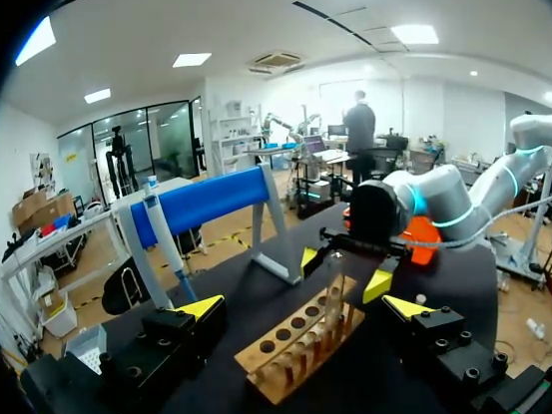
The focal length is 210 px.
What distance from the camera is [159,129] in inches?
189.79

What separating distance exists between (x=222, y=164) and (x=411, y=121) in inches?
177.11

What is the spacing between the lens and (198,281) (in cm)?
50.8

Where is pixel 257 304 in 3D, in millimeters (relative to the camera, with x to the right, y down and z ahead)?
(-45, 209, 423)

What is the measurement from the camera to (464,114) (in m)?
2.907

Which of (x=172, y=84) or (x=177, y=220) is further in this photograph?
(x=172, y=84)

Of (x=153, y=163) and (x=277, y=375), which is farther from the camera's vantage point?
(x=153, y=163)

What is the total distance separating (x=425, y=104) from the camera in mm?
3557

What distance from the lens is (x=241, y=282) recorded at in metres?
0.496

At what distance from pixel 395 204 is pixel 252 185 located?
260 millimetres

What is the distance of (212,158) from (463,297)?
506.6cm

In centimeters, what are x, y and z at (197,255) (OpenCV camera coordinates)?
(-80.3, 47.5, 199.5)

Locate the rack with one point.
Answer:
(307, 346)

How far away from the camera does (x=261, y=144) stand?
16.754ft

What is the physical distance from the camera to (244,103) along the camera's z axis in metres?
4.756

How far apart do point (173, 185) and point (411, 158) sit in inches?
144.87

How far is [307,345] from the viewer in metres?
0.274

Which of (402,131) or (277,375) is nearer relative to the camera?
(277,375)
